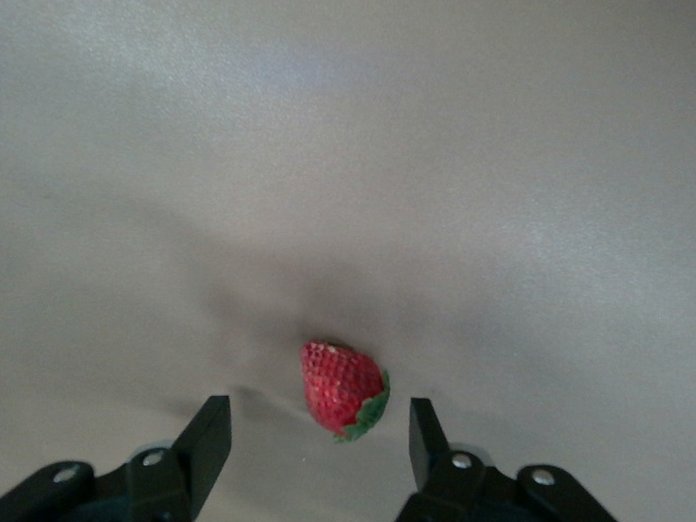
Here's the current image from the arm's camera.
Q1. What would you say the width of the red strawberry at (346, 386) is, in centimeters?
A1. Approximately 3.1 cm

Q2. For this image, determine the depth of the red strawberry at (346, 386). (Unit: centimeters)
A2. Approximately 14.7 cm

